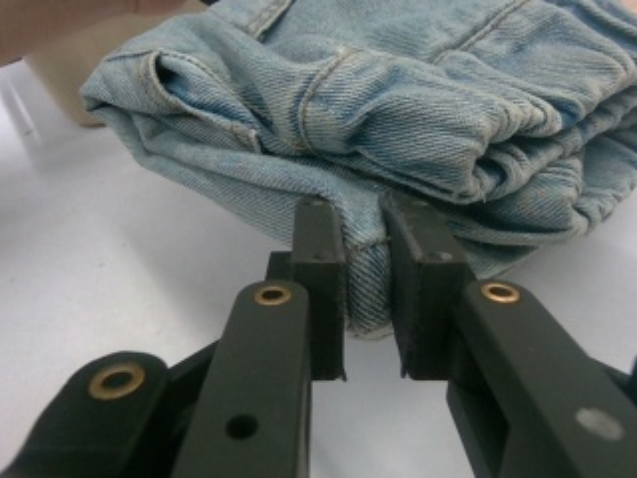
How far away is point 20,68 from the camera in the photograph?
1.408 ft

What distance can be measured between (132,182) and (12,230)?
0.239ft

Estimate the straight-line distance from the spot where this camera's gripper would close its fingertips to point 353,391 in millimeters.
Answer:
73

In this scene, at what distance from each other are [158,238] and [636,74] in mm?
216

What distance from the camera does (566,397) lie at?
51mm

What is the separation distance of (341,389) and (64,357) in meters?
0.12

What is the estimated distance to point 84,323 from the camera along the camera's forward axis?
205mm

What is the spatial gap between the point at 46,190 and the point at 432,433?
27.3 centimetres

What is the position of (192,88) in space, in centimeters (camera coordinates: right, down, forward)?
(-3.2, -3.9, 11.2)

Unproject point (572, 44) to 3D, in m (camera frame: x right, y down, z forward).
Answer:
(0.070, -0.053, 0.116)

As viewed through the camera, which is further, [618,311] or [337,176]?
[618,311]

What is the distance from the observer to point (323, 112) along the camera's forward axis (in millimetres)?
100

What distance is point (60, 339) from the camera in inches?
7.92

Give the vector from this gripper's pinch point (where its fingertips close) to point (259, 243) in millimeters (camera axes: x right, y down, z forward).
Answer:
(-42, -4, 111)

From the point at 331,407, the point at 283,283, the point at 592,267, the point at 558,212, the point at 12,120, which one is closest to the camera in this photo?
the point at 283,283

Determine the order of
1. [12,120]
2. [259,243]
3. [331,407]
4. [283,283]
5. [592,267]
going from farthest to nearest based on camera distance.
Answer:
1. [12,120]
2. [259,243]
3. [592,267]
4. [331,407]
5. [283,283]

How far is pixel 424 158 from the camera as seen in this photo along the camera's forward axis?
0.10m

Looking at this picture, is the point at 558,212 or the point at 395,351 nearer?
the point at 558,212

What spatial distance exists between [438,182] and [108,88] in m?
0.10

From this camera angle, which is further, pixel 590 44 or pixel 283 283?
pixel 590 44

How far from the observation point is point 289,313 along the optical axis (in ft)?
0.23

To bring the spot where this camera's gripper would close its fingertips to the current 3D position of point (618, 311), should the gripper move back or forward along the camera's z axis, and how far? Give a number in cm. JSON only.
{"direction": "forward", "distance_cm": 5.6}

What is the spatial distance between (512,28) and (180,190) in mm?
199

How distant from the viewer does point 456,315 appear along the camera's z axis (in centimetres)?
7.8

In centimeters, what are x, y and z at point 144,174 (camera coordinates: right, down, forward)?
(-11.1, -4.1, 27.9)

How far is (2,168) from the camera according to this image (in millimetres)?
309

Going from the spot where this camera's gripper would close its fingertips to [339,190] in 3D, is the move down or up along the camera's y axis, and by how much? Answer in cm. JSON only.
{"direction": "up", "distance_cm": 1.8}
